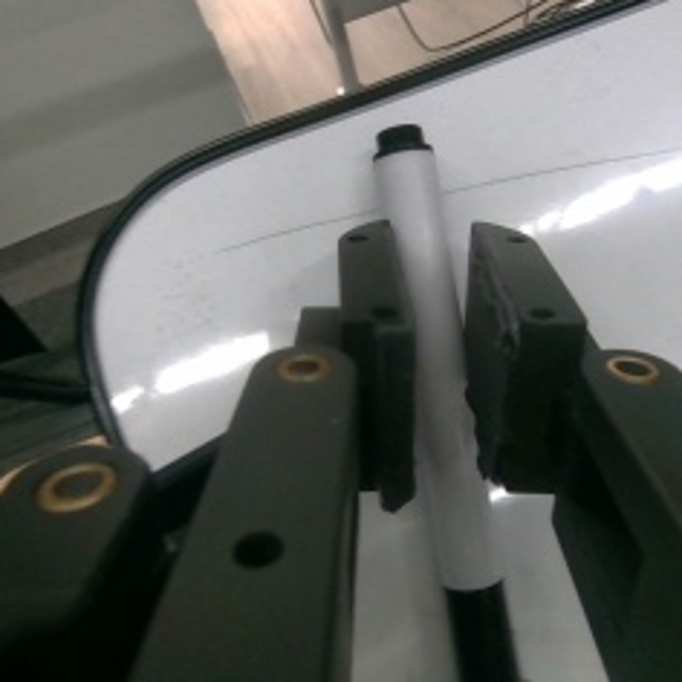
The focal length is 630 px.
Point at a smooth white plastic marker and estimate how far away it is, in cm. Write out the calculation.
Position in the image: (406, 163)
Edge pixels: (397, 129), (470, 592)
Span in pixels = √((470 - 397)² + (592 - 129)²) = 469 px
Real span ≈ 7.5 cm
Distance from the camera = focal length × real span / span in pixels = 630 × 7.5 / 469 = 10.1 cm
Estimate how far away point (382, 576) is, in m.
0.107
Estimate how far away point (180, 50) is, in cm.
126.8
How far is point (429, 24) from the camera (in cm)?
163.1
